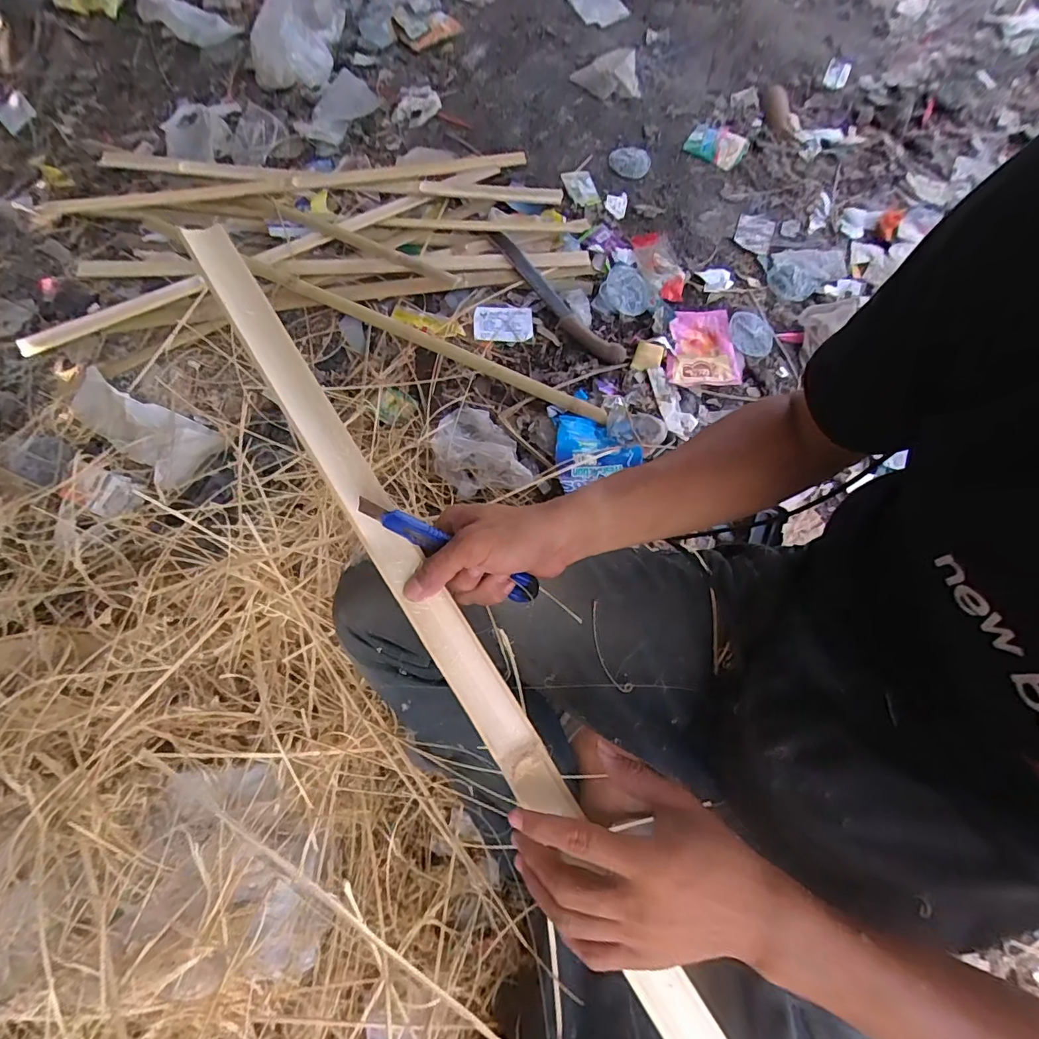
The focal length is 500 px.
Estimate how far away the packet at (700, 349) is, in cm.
93.3
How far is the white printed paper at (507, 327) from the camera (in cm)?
92.9
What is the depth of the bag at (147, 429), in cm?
79.7
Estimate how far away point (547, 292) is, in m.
0.934
